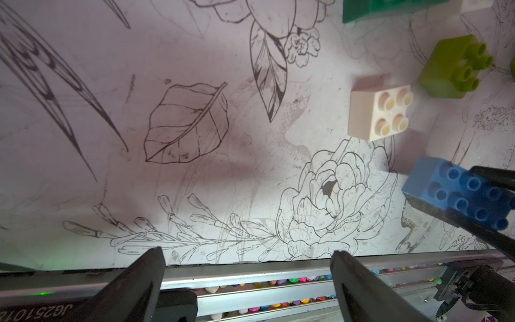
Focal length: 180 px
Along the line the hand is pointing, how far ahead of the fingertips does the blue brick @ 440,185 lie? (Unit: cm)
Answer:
The blue brick @ 440,185 is 5.0 centimetres ahead.
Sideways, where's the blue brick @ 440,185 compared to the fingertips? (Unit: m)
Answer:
For the blue brick @ 440,185: 0.144 metres to the right.
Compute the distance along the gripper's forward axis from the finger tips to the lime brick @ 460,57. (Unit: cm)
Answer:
Close to 8.5 centimetres.
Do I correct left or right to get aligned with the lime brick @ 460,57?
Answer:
That's right.
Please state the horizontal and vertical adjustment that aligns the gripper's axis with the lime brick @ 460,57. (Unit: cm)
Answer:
The alignment correction needed for the lime brick @ 460,57 in the end effector's frame is 15.2 centimetres to the right and 9.0 centimetres up.
